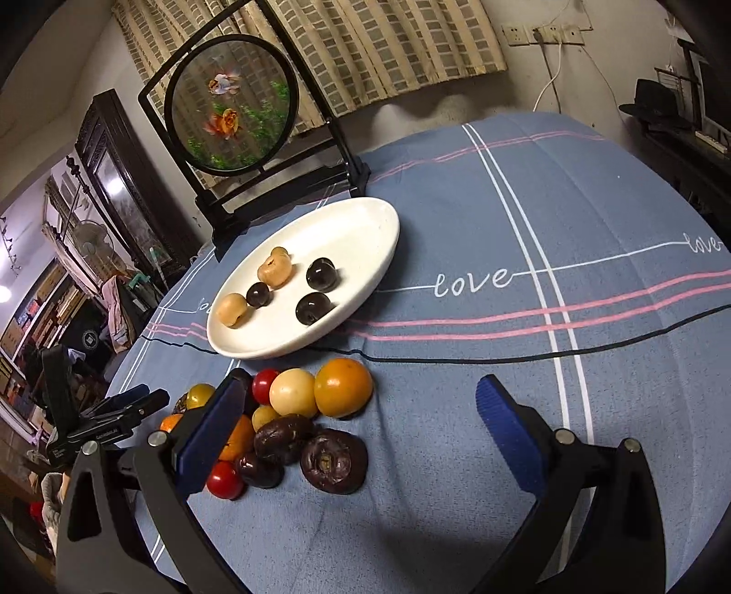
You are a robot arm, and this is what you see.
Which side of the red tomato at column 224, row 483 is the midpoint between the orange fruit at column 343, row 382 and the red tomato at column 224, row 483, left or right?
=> Right
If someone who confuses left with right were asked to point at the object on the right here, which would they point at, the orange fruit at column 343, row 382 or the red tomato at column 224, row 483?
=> The red tomato
